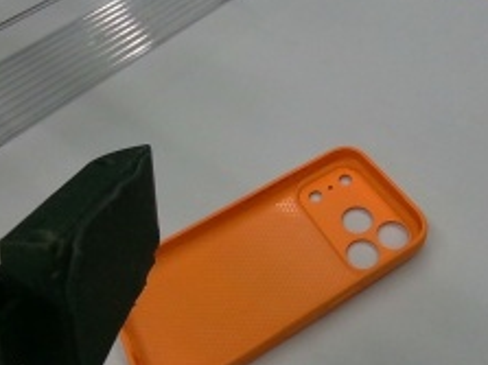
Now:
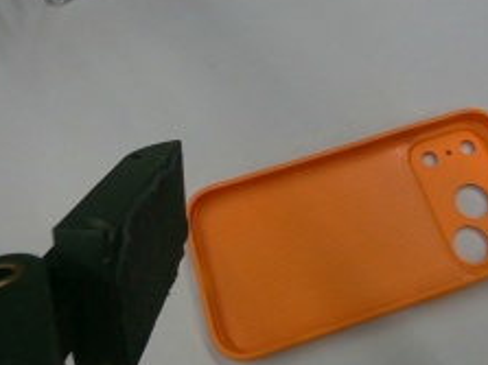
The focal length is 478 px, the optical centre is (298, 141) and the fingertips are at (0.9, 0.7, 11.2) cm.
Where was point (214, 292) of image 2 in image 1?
[140, 353]
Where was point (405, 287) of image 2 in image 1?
[310, 303]
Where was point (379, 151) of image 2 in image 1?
[272, 200]
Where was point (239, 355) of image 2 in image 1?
out of view
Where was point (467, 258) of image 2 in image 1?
[362, 267]
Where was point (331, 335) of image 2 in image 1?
[248, 364]
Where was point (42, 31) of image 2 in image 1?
out of view
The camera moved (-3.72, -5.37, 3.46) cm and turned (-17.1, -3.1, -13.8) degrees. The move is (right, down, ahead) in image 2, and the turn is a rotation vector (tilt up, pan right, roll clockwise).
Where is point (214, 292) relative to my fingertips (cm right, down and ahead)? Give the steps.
In image 1: (140, 353)
Lens distortion: small
Without the rotation = (140, 353) rotated by (17.1, 3.1, 13.8) degrees = (152, 161)
Disparity in y = 161 - 292 = -131 px
Pixels from centre = 161 - 141 = 20 px
Depth = (focal length * move down - pixels from centre * move ahead) / disparity = (478 * (-5.37) - 20 * 3.46) / (-131) = (-2566.86 - 69.2) / (-131) = -2636.06 / (-131) = 20.1 cm
Right of the camera = (x - centre x) * depth / focal length = (214 - 298) * 20.1 / 478 = -3.5 cm
Down from the camera = (y - centre y) * depth / focal length = (292 - 141) * 20.1 / 478 = 6.3 cm
Offset = (right, down, depth) - fingertips = (-3.5, 6.3, 20.1) - (0.9, 0.7, 11.2) = (-4.4, 5.6, 8.9) cm
Would the fingertips close on that exact spot? no
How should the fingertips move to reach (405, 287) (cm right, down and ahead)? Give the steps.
In image 1: (310, 303)
Lens distortion: small
Without the rotation = (310, 303) rotated by (17.1, 3.1, 13.8) degrees = (314, 157)
Disparity in y = 157 - 287 = -130 px
Pixels from centre = 157 - 141 = 16 px
Depth = (focal length * move down - pixels from centre * move ahead) / disparity = (478 * (-5.37) - 16 * 3.46) / (-130) = (-2566.86 - 55.36) / (-130) = -2622.22 / (-130) = 20.2 cm
Right of the camera = (x - centre x) * depth / focal length = (405 - 298) * 20.2 / 478 = 4.5 cm
Down from the camera = (y - centre y) * depth / focal length = (287 - 141) * 20.2 / 478 = 6.2 cm
Offset = (right, down, depth) - fingertips = (4.5, 6.2, 20.2) - (0.9, 0.7, 11.2) = (3.6, 5.5, 9.0) cm
Would the fingertips close on that exact spot? no
